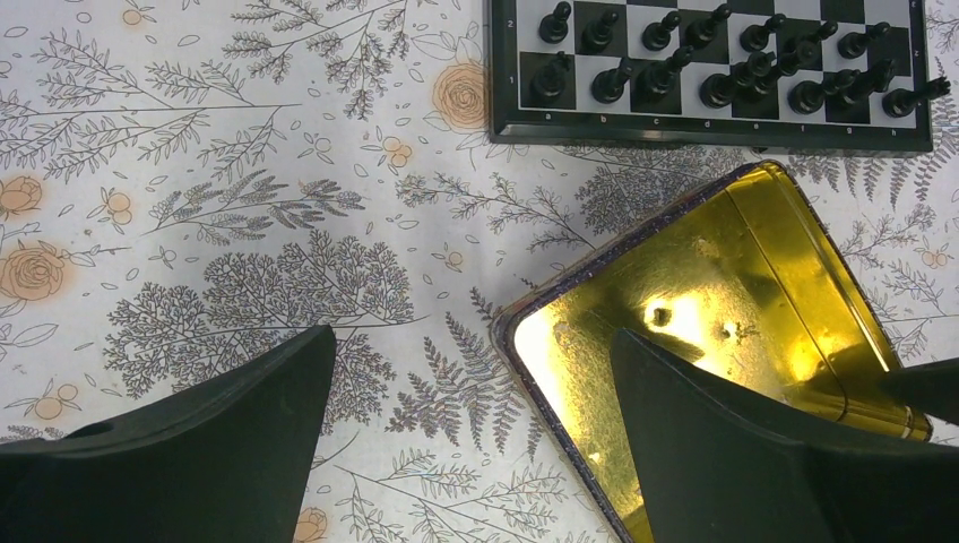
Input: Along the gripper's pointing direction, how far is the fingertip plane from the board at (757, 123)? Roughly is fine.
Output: Looks like 17 cm.
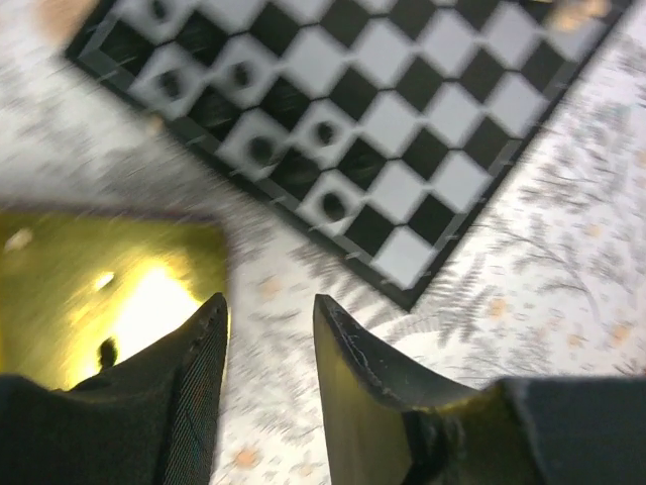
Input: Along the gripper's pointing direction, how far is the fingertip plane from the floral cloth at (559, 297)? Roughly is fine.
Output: Looks like 11 cm.
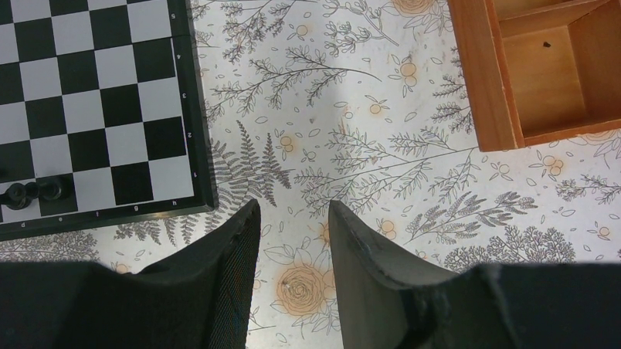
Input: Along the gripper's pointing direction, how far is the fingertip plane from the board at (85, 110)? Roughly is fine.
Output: Looks like 13 cm.
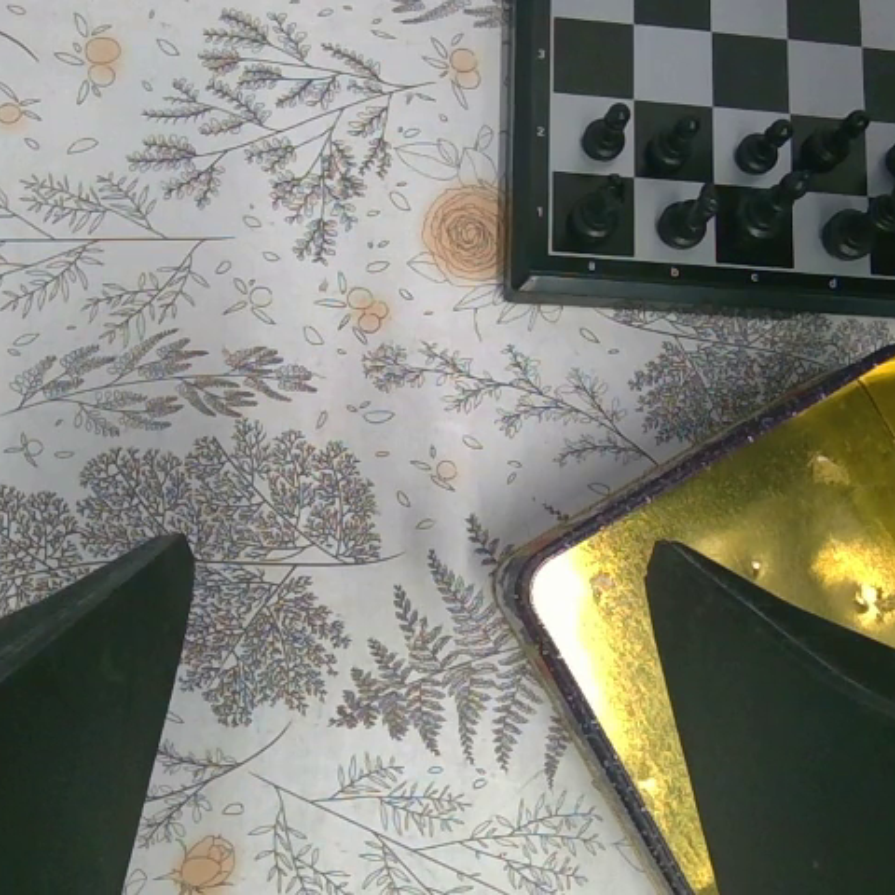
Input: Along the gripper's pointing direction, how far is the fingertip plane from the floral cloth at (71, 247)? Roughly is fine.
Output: Looks like 17 cm.
